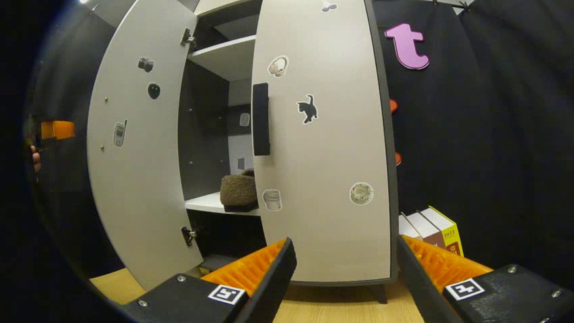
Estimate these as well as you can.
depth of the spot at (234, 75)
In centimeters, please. It's about 72.5 centimeters away.
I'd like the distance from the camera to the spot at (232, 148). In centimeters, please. Approximately 80.9 centimeters.
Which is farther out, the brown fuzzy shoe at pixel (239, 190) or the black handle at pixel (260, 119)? I'd go with the brown fuzzy shoe.
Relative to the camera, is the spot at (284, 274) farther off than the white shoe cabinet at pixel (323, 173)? No.
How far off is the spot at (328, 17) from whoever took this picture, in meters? It's 0.361 meters away.
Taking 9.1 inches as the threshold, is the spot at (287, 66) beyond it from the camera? Yes.
